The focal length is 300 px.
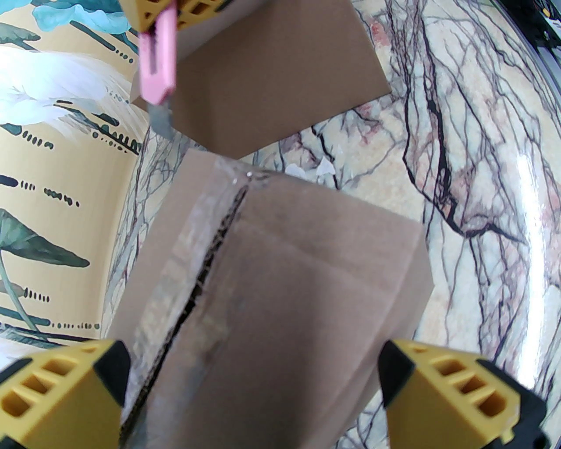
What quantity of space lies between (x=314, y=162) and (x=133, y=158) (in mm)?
439

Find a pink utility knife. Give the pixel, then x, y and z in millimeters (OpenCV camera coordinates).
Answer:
[157,61], at (-51, -81, 132)

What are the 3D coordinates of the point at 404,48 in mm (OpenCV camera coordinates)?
(186, -207, 278)

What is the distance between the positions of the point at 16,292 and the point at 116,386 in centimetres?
46.7

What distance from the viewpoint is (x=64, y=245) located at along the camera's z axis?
45.2 centimetres

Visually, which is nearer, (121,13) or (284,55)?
(284,55)

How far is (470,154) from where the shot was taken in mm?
205

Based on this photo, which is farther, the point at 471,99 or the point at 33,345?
the point at 33,345

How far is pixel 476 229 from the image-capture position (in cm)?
18.8

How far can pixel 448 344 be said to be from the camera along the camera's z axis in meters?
0.174

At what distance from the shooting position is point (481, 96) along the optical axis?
0.677 ft

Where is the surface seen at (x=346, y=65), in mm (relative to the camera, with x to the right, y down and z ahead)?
(88, -143, 243)

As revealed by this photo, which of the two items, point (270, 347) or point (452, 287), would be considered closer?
point (270, 347)

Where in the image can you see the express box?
[281,281]

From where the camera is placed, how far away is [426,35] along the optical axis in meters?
0.261

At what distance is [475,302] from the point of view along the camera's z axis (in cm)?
17.1

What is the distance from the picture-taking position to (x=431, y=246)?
21.0 centimetres

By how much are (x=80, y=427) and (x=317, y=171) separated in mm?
294

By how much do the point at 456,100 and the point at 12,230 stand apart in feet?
2.159
